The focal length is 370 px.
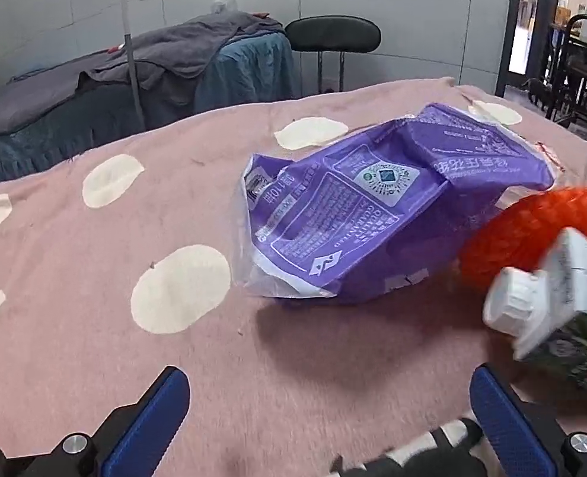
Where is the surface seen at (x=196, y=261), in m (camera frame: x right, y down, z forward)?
(-0.063, 0.015, 0.231)

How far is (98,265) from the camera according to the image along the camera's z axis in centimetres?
24.4

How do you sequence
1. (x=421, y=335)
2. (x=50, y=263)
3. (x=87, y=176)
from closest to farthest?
(x=421, y=335) → (x=50, y=263) → (x=87, y=176)

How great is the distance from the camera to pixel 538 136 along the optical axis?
0.955 feet

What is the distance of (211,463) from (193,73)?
765mm

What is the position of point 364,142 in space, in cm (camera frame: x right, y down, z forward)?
(3.0, -4.2, 15.1)

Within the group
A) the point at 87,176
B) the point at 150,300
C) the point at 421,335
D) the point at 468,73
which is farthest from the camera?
the point at 468,73

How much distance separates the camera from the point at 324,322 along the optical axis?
0.594 ft

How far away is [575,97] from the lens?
58.6 centimetres

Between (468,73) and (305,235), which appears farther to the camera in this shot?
(468,73)

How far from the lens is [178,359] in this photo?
17.6 cm

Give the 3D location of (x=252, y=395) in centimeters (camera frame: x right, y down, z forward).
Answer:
(-2.0, 7.1, 15.5)

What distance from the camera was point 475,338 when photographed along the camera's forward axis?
0.522 feet

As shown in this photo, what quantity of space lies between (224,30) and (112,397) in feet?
3.05

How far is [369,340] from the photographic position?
0.17 metres

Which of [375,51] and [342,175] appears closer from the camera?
[342,175]

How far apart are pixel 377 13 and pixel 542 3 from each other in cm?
314.7

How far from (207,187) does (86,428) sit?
201mm

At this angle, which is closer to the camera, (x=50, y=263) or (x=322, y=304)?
(x=322, y=304)

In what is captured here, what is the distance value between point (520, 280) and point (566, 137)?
28.8cm

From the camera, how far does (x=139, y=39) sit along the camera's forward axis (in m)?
0.81

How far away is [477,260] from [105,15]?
1835 millimetres

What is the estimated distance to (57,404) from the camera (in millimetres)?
161
